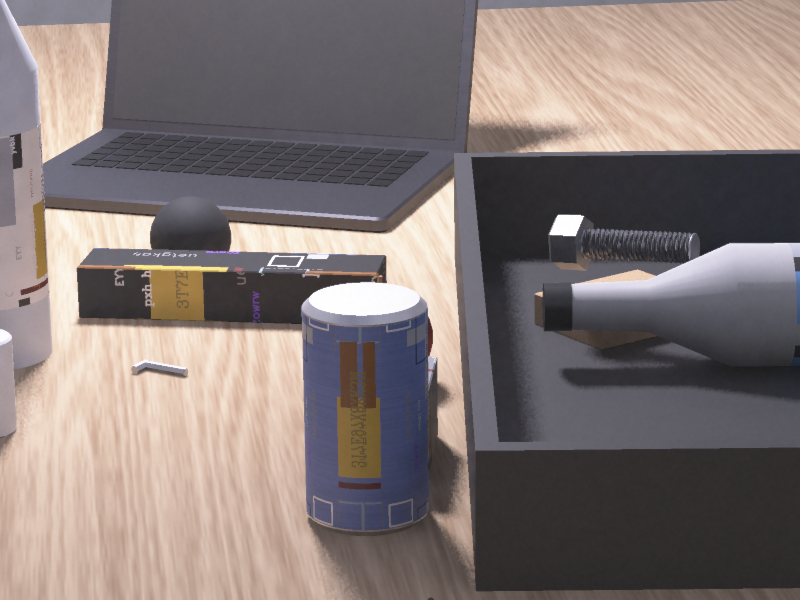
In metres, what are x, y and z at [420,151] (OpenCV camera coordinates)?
(0.016, -0.119, 2.147)

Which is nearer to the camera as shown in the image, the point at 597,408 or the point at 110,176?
the point at 597,408

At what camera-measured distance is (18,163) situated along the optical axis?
1.643 meters

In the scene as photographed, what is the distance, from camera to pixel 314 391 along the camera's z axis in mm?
1393

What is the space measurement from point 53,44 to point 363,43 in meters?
0.555

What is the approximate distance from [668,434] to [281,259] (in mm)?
348

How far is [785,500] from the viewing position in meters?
1.321

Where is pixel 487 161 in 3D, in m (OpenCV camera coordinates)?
(0.061, -0.097, 1.876)

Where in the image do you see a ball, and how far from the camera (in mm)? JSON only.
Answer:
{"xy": [190, 226], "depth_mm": 1829}

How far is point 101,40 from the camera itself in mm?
2646

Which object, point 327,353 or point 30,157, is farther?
point 30,157

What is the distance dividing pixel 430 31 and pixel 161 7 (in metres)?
0.235

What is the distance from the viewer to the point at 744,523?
52.17 inches

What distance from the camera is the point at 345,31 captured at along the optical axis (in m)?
2.178

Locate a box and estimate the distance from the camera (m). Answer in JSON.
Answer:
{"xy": [213, 283], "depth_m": 1.757}

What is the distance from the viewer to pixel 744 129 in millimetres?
2260

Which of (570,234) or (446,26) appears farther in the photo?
(446,26)

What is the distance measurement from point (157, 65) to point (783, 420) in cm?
83.3

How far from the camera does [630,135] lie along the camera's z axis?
224.5cm
